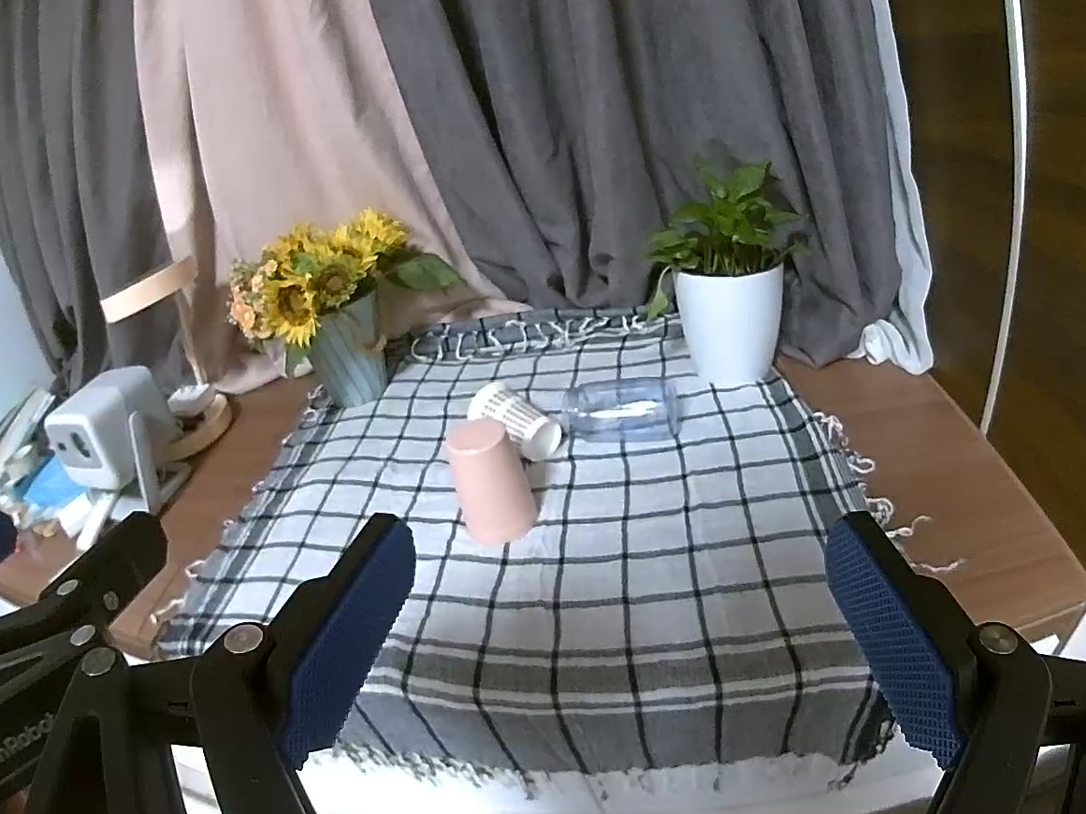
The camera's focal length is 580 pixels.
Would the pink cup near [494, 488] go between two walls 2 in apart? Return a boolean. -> False
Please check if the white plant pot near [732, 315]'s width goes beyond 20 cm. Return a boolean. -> False
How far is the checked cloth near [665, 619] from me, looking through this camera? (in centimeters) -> 42.5 cm
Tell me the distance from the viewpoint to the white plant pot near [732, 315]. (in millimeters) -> 681 mm
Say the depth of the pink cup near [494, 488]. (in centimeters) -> 50.7 cm
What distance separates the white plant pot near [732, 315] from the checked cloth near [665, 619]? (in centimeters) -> 37.9 cm
